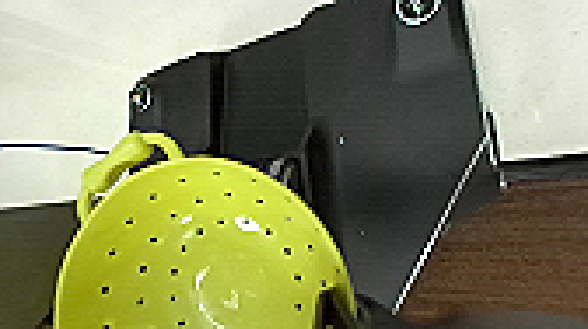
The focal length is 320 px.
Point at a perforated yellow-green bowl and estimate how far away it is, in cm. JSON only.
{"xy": [204, 253], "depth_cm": 14.0}
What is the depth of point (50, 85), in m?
1.200
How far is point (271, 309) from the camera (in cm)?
13.4
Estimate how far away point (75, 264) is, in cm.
11.5
